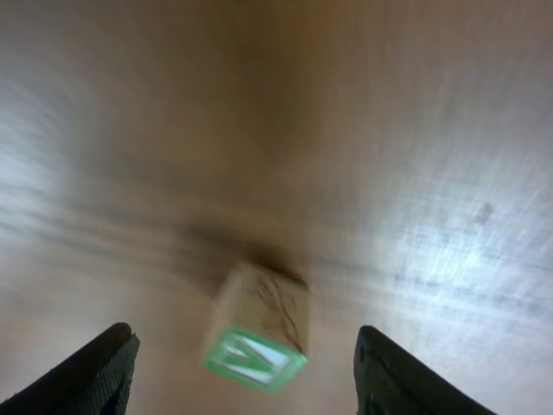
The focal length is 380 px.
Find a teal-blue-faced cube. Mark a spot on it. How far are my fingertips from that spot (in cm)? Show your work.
Where the fingertips would meet: at (241, 343), depth: about 9.5 cm
Teal-blue-faced cube: at (257, 344), depth: about 12.8 cm
Forward = object depth - fingertip depth = 12.8 - 9.5 = 3.3 cm
Right of the fingertips: about 0.5 cm
Down from the fingertips: about 1.2 cm
Total distance = sqrt(forward^2 + right^2 + down^2) = sqrt(3.3^2 + 0.5^2 + 1.2^2) = 3.5 cm
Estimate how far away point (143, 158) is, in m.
0.128
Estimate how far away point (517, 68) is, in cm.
9.4
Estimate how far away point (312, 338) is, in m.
0.166
